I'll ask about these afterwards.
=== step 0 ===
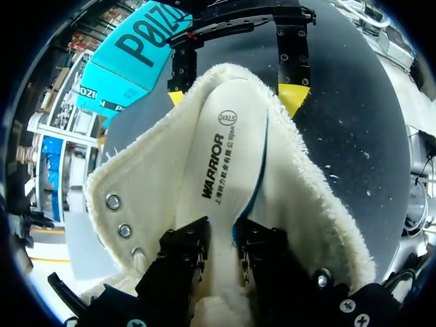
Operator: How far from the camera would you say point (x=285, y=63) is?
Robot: 0.072 metres
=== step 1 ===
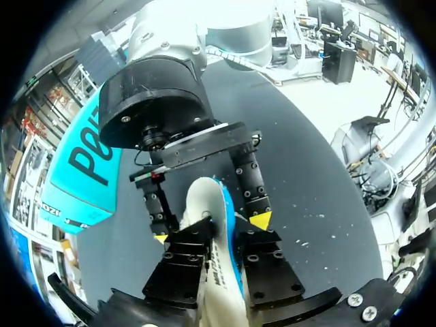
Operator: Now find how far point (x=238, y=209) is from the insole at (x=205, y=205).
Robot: 0.061 metres
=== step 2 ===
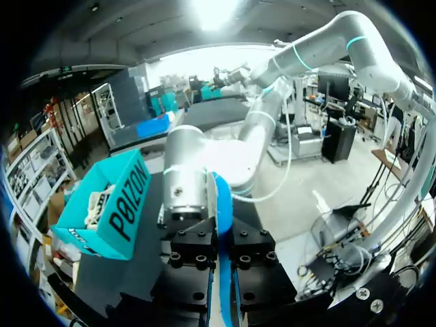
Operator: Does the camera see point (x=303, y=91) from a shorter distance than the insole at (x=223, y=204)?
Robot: no
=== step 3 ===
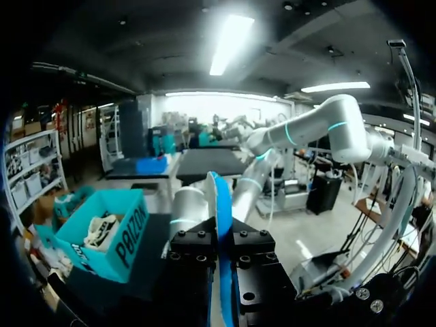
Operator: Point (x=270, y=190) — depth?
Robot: 2.279 metres
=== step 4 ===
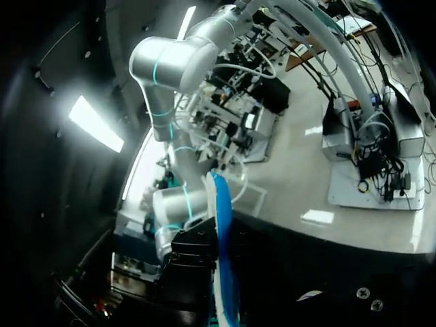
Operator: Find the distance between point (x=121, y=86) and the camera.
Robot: 2.050 metres
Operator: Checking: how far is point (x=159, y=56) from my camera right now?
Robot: 0.203 metres
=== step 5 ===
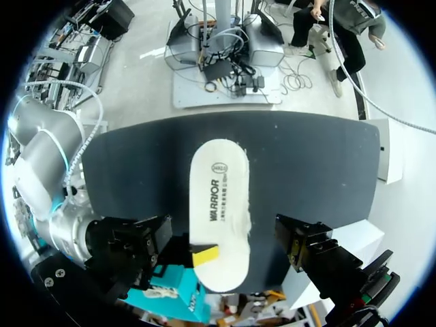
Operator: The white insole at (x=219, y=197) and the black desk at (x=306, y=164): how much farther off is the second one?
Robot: 0.173 metres
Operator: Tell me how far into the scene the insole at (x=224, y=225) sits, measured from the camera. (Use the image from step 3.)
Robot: 0.096 metres
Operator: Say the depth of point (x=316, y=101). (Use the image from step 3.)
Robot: 4.400 metres
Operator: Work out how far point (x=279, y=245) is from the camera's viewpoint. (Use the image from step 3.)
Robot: 1.311 metres
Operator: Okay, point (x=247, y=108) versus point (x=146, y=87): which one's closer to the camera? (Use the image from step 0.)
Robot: point (x=247, y=108)
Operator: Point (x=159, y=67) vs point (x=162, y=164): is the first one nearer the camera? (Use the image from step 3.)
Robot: no
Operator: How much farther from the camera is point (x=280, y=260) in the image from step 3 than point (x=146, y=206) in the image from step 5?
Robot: 0.738 metres
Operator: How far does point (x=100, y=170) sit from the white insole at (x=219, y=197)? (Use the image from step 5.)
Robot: 0.459 metres
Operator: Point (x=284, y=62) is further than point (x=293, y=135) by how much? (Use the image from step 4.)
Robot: 0.828 metres
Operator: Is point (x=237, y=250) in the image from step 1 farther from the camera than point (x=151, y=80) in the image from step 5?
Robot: no
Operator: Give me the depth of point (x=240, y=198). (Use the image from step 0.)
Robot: 0.100 metres
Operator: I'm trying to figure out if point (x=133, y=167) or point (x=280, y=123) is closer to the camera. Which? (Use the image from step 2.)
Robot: point (x=133, y=167)
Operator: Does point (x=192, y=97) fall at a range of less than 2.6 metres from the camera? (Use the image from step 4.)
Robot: yes
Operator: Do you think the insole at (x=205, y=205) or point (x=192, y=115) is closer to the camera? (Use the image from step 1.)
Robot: point (x=192, y=115)
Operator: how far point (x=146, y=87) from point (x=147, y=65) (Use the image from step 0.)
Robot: 0.050 metres
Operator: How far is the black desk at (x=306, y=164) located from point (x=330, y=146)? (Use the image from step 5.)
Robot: 0.101 metres
